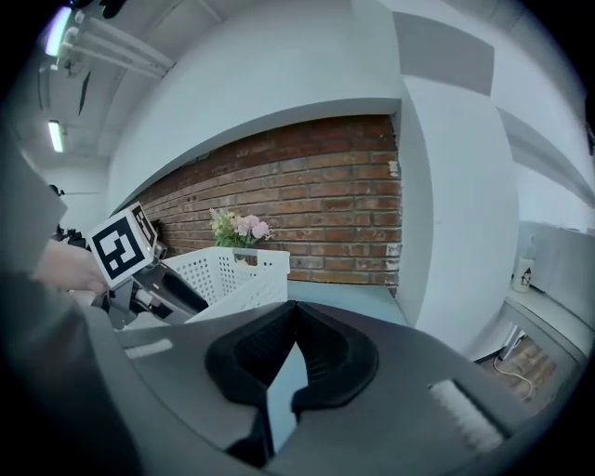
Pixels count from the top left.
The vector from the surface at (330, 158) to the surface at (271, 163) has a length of 9.9 inches.
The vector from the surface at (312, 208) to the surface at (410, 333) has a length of 20.2 inches.
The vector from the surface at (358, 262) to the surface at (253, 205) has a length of 20.1 inches.
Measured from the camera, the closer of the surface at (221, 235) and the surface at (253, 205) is the surface at (221, 235).
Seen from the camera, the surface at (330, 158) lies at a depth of 19.5 inches.
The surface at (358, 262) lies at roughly 20.3 inches from the camera.
